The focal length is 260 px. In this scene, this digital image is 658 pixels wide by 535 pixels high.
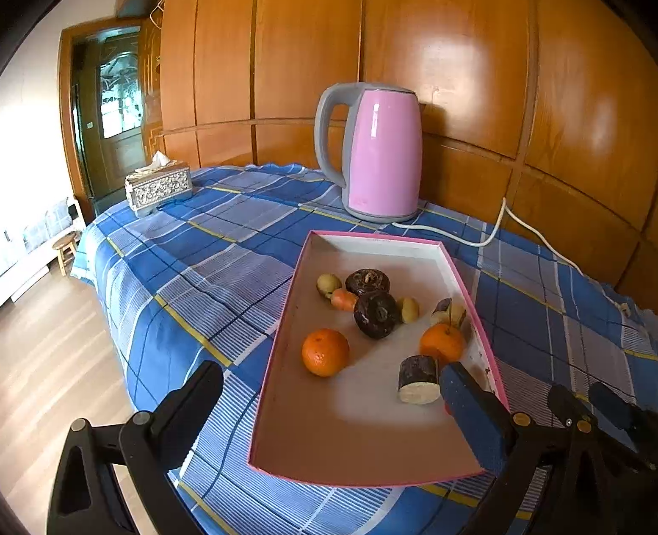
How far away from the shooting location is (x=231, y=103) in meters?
0.718

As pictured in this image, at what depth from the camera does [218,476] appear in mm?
143

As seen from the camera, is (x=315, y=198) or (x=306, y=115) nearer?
(x=315, y=198)

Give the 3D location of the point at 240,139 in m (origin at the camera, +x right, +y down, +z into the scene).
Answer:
(-0.303, -0.443, 0.782)

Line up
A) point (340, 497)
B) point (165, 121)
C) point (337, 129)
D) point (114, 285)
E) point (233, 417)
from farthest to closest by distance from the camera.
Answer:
point (165, 121) > point (337, 129) > point (114, 285) > point (233, 417) > point (340, 497)

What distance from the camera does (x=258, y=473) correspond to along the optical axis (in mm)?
146

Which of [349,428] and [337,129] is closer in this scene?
[349,428]

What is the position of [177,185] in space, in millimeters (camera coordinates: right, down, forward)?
(-367, -204, 534)

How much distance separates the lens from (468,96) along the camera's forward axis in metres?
0.392

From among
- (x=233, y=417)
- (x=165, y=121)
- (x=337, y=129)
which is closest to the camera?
(x=233, y=417)

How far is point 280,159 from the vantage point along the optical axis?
0.745 m

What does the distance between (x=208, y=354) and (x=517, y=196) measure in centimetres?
60.3

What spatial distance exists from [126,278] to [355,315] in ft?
1.119

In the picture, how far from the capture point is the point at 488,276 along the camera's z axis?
1.080 ft

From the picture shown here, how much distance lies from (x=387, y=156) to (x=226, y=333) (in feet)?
1.115

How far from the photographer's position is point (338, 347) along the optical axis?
7.47 inches

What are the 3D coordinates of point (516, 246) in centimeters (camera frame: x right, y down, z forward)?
(36.8, -4.8, 41.5)

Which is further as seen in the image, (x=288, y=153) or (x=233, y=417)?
(x=288, y=153)

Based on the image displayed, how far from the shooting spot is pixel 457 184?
50.1cm

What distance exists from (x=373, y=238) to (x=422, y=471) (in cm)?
28.0

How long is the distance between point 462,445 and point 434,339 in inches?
3.64

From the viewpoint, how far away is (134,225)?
0.458m

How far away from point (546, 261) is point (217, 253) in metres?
0.583
